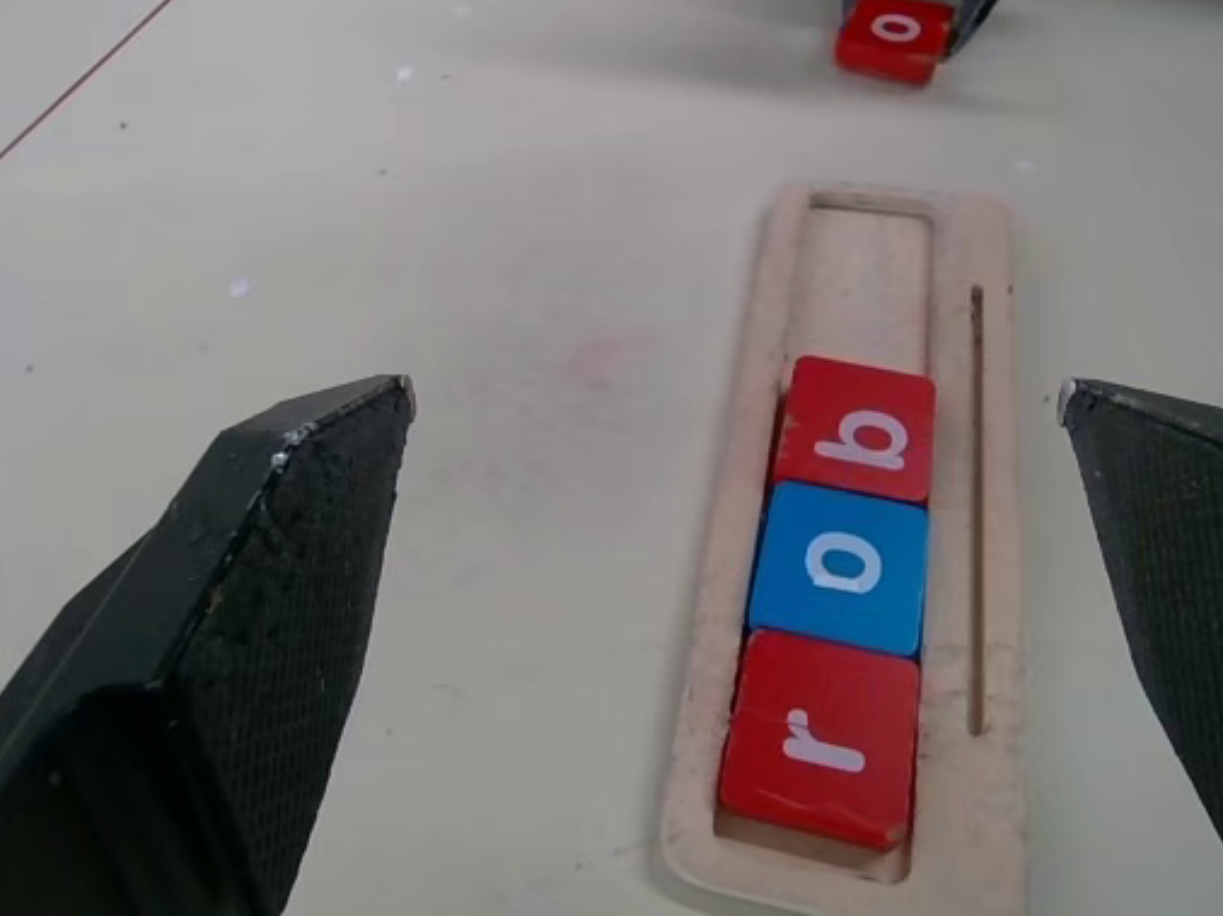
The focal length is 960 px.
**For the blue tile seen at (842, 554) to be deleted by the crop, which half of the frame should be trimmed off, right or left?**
Right

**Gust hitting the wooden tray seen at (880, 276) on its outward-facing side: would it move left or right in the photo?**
Left

